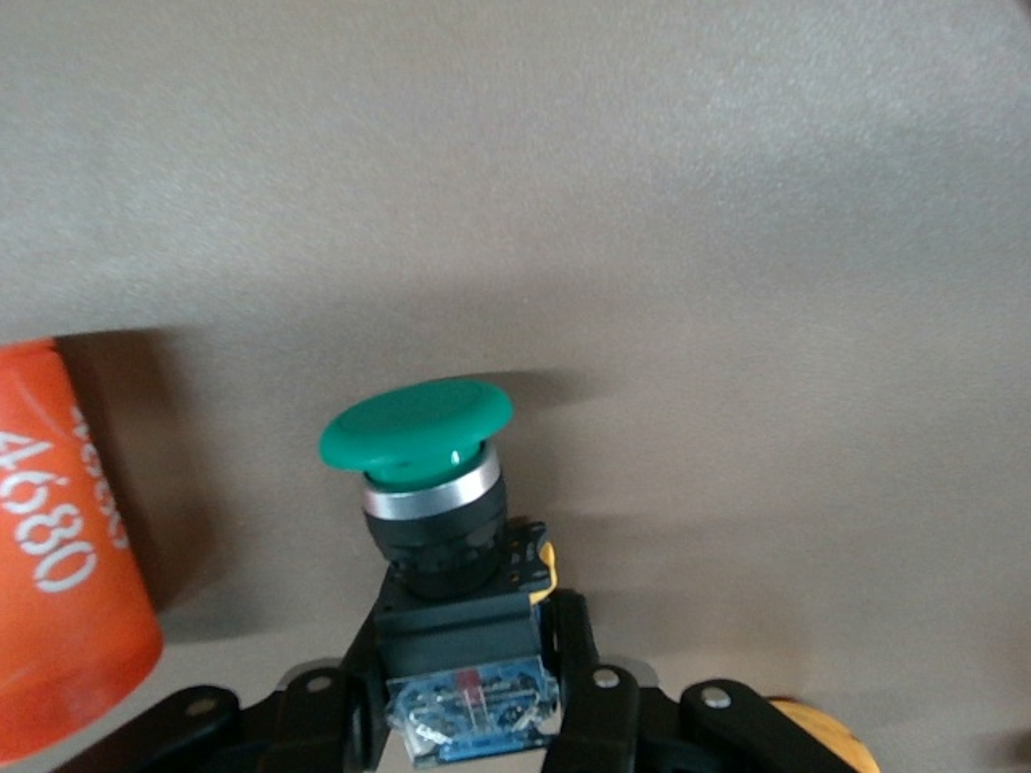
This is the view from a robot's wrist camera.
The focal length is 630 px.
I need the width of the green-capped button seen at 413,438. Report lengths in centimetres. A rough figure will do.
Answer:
about 4 centimetres
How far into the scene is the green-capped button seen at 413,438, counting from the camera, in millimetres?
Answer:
about 118 millimetres
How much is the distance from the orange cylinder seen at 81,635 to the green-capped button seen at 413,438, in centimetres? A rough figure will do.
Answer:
about 8 centimetres
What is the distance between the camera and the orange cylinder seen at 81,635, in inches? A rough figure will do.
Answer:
about 5 inches
